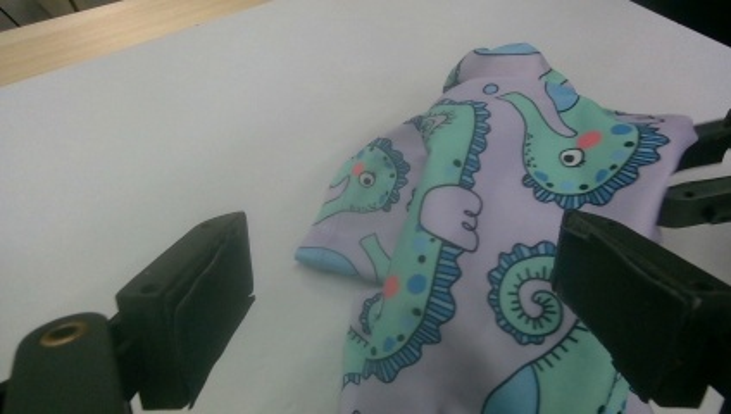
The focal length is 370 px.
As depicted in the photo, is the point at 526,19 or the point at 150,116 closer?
the point at 150,116

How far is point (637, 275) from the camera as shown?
2.70 inches

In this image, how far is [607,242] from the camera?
7.7cm

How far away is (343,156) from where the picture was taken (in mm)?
237

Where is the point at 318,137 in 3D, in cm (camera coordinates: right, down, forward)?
(-3.0, -4.5, 24.4)

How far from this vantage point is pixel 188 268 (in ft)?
0.23

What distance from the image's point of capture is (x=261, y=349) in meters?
0.17

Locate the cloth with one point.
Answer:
(483,240)

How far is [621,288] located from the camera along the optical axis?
0.07m

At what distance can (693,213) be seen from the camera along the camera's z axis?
160 millimetres

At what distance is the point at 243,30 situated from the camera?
30.0cm

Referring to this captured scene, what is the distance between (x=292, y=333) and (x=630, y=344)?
13.7cm

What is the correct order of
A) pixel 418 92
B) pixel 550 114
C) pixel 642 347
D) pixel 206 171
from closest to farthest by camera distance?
pixel 642 347
pixel 550 114
pixel 206 171
pixel 418 92

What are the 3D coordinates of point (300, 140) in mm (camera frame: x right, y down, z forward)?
(-40, -42, 240)

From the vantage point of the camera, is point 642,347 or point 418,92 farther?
point 418,92

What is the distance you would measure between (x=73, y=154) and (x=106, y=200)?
0.04m

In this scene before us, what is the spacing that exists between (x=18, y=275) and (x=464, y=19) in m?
0.37

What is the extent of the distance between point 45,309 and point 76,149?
3.87 inches
